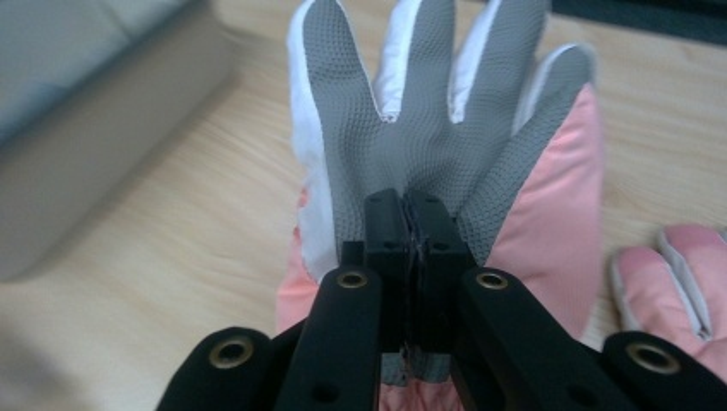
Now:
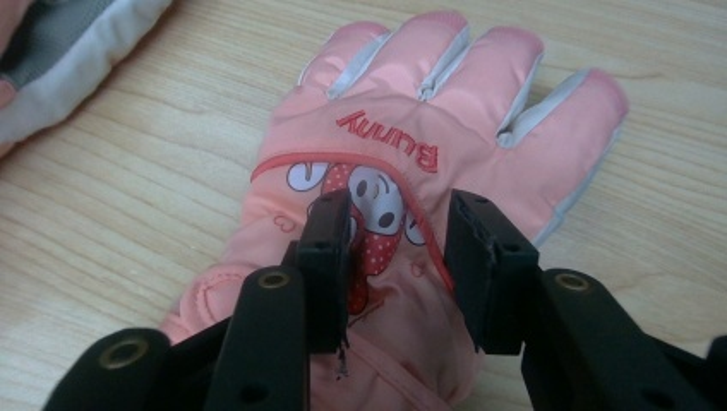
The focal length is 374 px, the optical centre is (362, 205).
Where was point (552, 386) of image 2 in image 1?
on the gripper
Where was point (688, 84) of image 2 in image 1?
out of view
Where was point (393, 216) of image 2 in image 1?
out of view
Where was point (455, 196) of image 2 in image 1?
on the gripper
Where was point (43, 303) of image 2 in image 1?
out of view
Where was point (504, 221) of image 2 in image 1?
on the gripper
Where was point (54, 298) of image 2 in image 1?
out of view
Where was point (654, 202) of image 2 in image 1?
out of view
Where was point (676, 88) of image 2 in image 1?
out of view
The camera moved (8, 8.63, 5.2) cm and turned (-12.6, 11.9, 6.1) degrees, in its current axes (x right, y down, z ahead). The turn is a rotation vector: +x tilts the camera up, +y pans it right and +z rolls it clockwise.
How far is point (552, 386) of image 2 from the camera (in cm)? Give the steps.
Same point in image 1: it moves with the camera, so can't triangulate
Estimated depth ≈ 6.2 cm
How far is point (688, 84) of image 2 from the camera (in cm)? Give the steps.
Same point in image 1: out of view, so can't triangulate
Estimated depth ≈ 17.2 cm
